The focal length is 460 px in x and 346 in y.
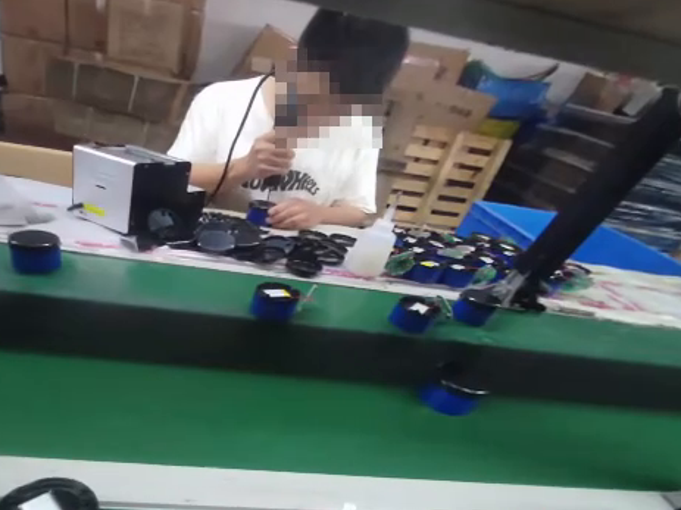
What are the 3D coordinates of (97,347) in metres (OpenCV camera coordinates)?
(-0.297, 0.146, 0.512)

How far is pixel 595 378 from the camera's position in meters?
0.65

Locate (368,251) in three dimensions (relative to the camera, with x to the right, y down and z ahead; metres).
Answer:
(0.040, -0.005, 0.769)

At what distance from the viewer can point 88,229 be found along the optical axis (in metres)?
0.67

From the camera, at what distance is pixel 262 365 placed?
1.825 ft

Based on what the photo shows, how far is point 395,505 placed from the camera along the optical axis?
34.4 cm

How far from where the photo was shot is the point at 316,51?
832mm

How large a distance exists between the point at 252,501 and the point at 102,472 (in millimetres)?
116

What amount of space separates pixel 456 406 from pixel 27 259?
1.831 feet

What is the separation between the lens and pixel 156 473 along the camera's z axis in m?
0.30

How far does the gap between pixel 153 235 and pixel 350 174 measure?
55.3cm

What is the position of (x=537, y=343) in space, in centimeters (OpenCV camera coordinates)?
(27.9, 17.1, 70.9)

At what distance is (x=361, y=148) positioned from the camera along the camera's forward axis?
1.11m

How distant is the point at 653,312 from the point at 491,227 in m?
0.64

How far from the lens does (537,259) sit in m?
0.76

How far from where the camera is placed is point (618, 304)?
3.183ft
